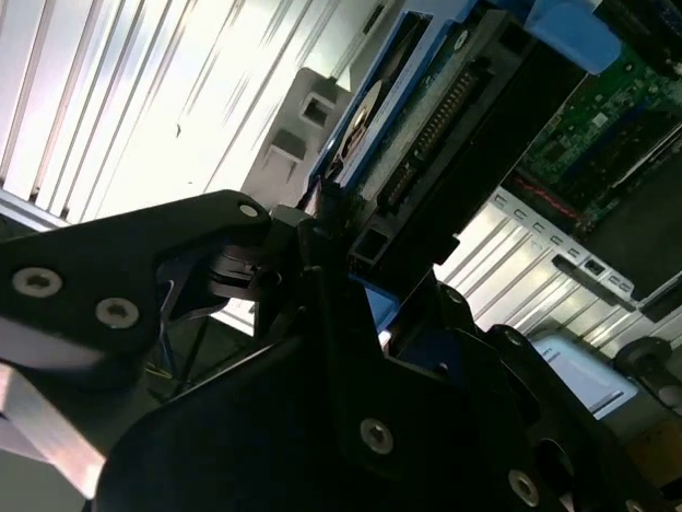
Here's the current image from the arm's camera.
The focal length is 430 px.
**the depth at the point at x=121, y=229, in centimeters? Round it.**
~9 cm.

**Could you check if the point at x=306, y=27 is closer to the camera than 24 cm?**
Nope.

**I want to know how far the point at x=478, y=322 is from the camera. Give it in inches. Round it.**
~25 in.

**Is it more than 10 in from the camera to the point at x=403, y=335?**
Nope.

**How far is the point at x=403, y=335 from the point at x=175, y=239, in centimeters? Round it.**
~7 cm.

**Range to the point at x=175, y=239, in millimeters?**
~91 mm.

